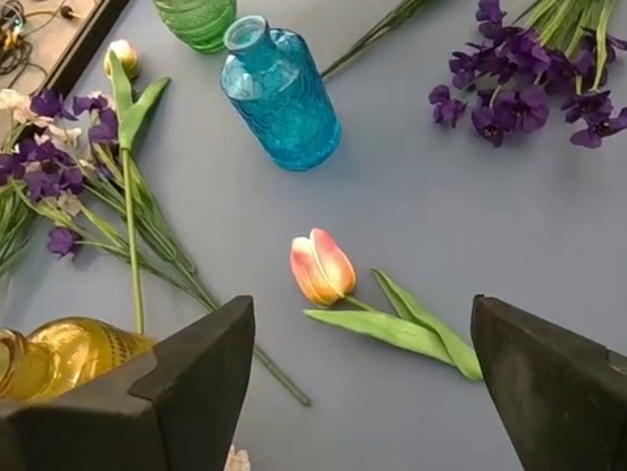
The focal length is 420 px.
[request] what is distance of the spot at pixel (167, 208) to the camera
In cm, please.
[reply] 36.2
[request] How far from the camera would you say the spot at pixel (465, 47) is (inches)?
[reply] 13.1
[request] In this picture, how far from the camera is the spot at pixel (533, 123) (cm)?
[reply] 26.8
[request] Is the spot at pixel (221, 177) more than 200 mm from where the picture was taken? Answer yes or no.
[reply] yes
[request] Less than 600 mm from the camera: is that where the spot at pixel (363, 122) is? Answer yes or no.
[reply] yes
